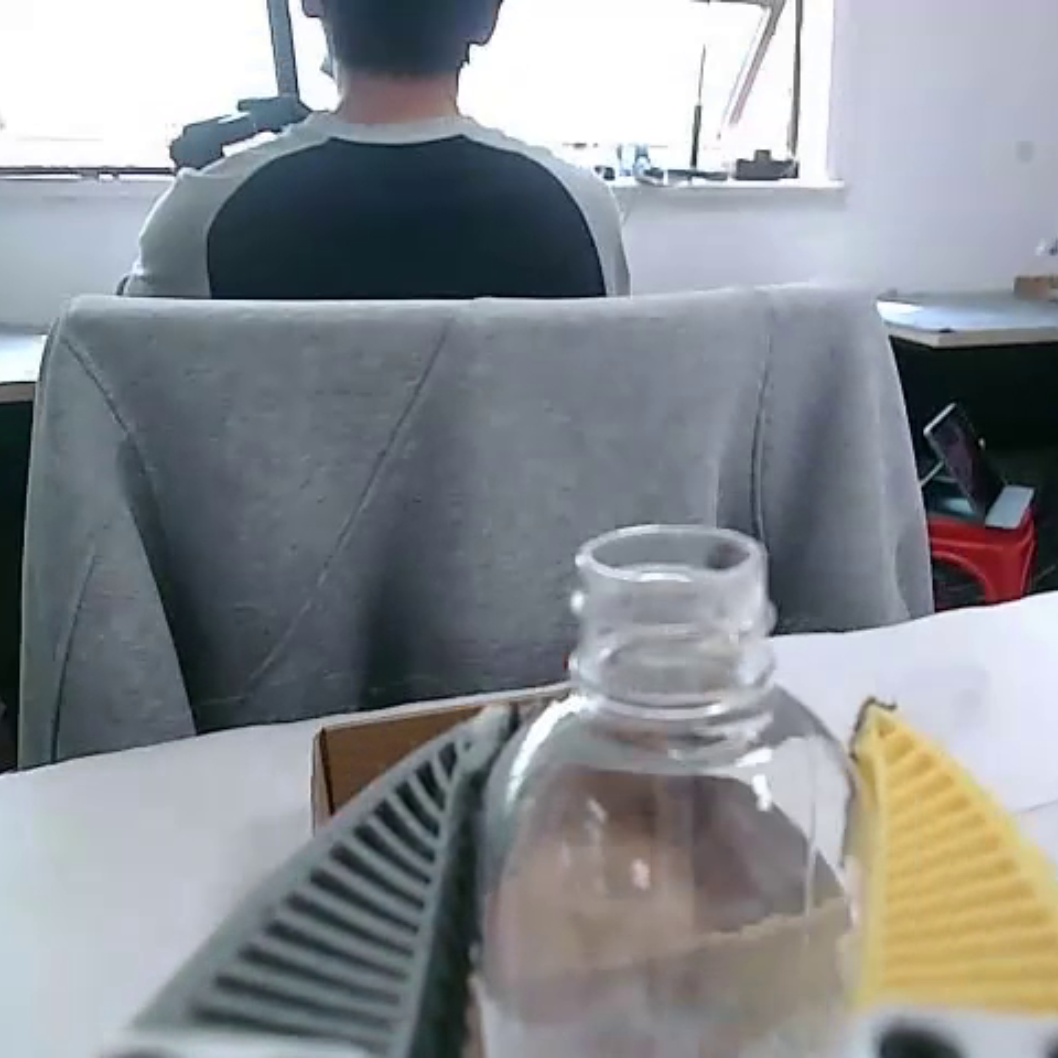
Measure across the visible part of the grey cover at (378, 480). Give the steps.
Actual size: about 49.4 cm
Endpoints: (26, 537), (899, 398)
Size in pixels = sqrt((899 - 26)^2 + (537 - 398)^2) = 884 px
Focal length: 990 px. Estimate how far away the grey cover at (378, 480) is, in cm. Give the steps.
Distance from the camera = focal length * actual size / size in pixels = 990 * 49.4 / 884 = 55.3 cm
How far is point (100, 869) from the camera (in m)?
0.41
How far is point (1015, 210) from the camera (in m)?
2.66
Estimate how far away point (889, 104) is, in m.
2.50
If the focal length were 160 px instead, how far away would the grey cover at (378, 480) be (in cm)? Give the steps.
Distance from the camera = focal length * actual size / size in pixels = 160 * 49.4 / 884 = 8.9 cm
